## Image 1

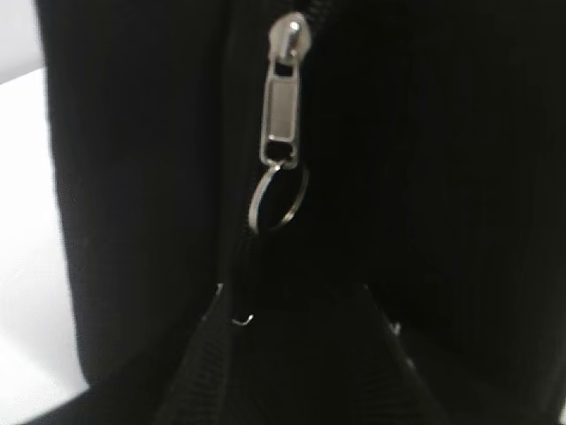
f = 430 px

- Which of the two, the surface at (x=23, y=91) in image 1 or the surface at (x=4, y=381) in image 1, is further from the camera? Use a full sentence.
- Between the surface at (x=4, y=381) in image 1 and the surface at (x=23, y=91) in image 1, the one that lies farther from the camera is the surface at (x=23, y=91) in image 1.
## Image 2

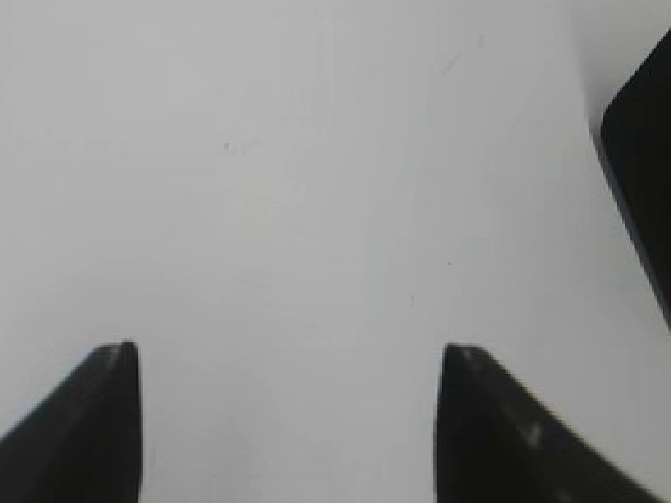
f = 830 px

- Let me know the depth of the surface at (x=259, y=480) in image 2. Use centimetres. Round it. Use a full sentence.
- From the lens, the surface at (x=259, y=480) in image 2 is about 30cm away.
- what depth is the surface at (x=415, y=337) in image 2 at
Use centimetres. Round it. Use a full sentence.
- The surface at (x=415, y=337) in image 2 appears at a camera distance of 34cm.
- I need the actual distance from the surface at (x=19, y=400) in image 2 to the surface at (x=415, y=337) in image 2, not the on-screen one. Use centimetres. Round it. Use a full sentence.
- The distance of the surface at (x=19, y=400) in image 2 from the surface at (x=415, y=337) in image 2 is about 15cm.
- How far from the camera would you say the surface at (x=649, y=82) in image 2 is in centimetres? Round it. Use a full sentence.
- The surface at (x=649, y=82) in image 2 is at a depth of 39cm.
